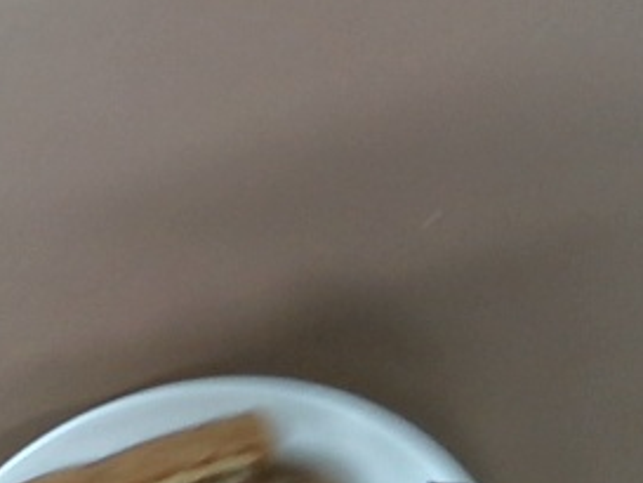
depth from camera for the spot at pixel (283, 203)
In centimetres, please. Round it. 34 centimetres, roughly.
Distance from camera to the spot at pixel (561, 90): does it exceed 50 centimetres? No
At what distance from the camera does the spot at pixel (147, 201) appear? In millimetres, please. Looks like 327 millimetres.
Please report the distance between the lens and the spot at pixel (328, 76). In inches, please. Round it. Approximately 13 inches.
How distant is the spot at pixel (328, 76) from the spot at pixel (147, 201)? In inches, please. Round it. I'd say 3 inches.
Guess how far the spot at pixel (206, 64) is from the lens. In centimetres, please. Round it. About 32 centimetres.
